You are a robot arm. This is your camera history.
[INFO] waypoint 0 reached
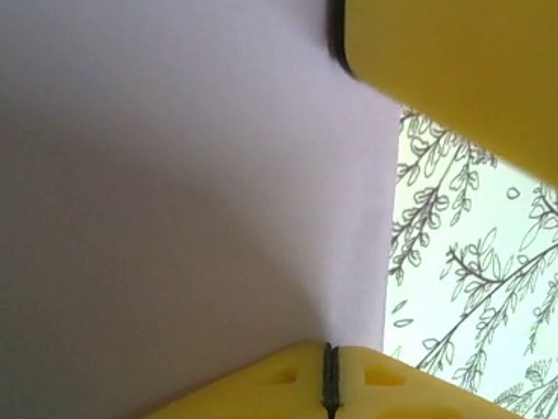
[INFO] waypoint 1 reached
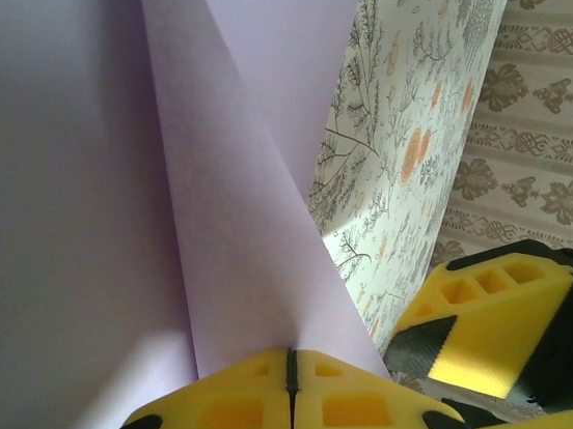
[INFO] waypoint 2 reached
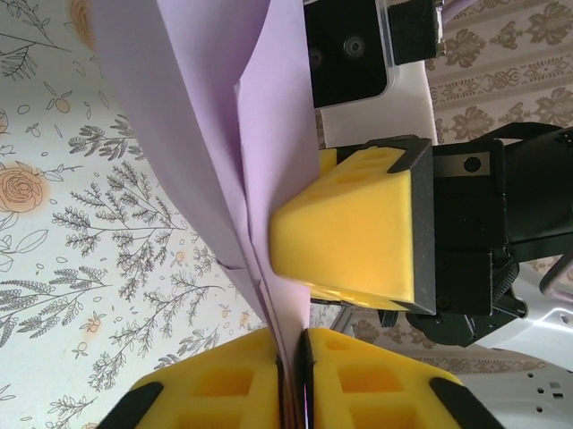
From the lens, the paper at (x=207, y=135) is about 69 millimeters away.
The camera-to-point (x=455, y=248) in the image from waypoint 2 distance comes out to 134 millimeters.
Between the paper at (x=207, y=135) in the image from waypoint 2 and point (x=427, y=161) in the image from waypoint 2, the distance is 71 millimeters.
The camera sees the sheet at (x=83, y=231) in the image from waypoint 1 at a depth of 68 millimeters.
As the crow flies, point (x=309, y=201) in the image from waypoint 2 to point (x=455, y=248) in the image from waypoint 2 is 81 millimeters.
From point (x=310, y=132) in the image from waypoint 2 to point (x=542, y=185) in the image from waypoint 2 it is 141 millimeters.
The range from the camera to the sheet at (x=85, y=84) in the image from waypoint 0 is 57 millimeters.
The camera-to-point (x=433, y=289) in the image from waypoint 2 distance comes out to 105 millimeters.
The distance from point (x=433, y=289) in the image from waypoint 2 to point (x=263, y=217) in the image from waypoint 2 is 60 millimeters.
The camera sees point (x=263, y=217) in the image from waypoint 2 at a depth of 78 millimeters.
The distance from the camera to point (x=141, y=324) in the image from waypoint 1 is 87 millimeters.
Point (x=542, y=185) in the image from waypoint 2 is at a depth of 172 millimeters.
